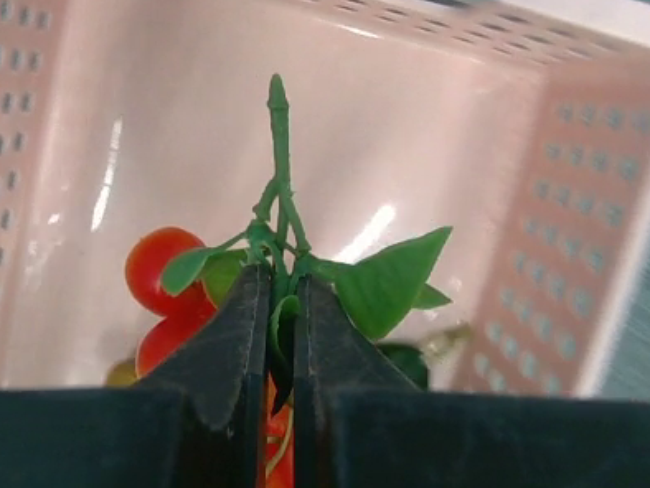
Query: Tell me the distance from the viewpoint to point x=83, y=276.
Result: Looking through the camera, point x=83, y=276 is about 26.3 centimeters away.
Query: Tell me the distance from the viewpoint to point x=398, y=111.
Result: Looking through the camera, point x=398, y=111 is about 25.9 centimeters away.
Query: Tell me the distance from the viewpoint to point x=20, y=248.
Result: Looking through the camera, point x=20, y=248 is about 25.2 centimeters away.
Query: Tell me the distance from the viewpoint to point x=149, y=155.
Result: Looking through the camera, point x=149, y=155 is about 25.4 centimeters away.
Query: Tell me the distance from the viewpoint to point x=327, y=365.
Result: Looking through the camera, point x=327, y=365 is about 9.0 centimeters away.
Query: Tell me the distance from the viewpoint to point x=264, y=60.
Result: Looking through the camera, point x=264, y=60 is about 24.9 centimeters away.
